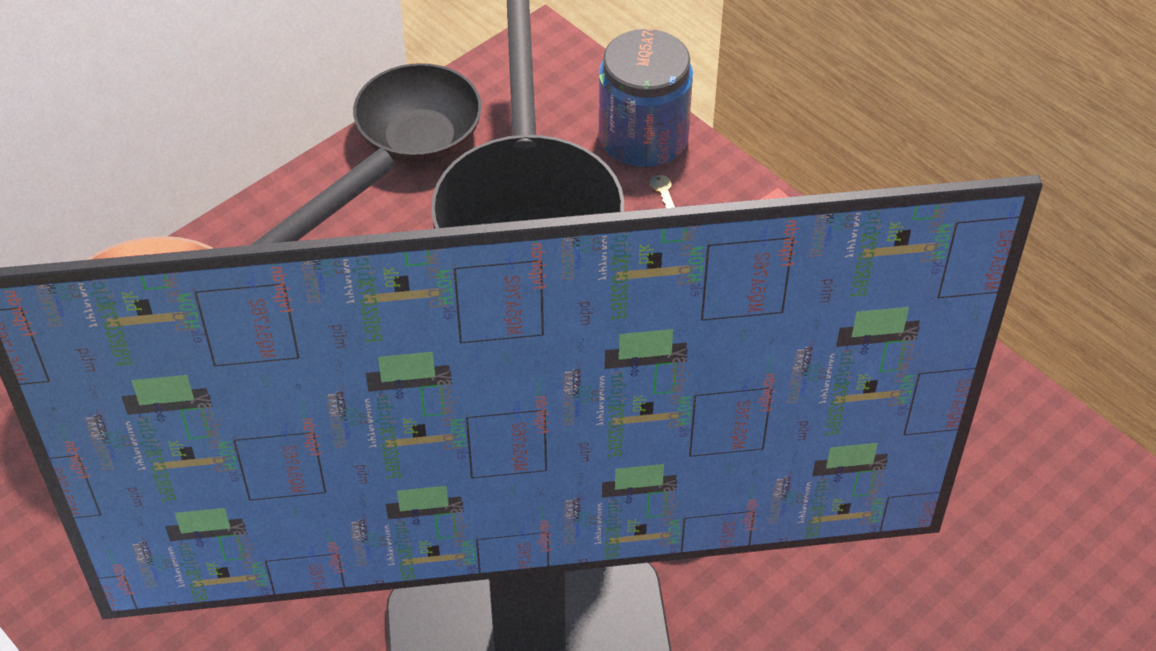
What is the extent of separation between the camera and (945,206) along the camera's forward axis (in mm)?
1031

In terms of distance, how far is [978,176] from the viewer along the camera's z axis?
77.86 inches

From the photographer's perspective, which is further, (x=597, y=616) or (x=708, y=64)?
(x=708, y=64)

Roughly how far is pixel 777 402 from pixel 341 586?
345mm

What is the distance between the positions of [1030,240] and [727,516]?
836 millimetres

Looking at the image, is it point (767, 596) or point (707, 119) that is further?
point (707, 119)

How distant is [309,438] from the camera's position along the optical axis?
113.3 centimetres

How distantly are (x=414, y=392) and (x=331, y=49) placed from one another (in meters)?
1.101

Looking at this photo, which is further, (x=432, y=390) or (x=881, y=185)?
(x=881, y=185)

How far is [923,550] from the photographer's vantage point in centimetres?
147.7

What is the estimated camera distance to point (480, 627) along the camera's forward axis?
1421 millimetres

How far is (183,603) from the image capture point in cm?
127.0

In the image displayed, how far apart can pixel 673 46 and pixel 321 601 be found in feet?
2.023

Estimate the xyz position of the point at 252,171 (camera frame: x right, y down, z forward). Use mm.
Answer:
(-391, -185, 2160)

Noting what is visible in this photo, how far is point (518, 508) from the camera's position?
1.225 meters

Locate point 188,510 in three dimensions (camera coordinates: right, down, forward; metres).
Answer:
(-0.255, 0.121, 1.179)

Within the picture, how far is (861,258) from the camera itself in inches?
41.68

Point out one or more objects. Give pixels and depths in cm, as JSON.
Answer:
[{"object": "bowl", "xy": [418, 111], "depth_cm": 178.4}, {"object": "key", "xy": [662, 188], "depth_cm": 172.2}]
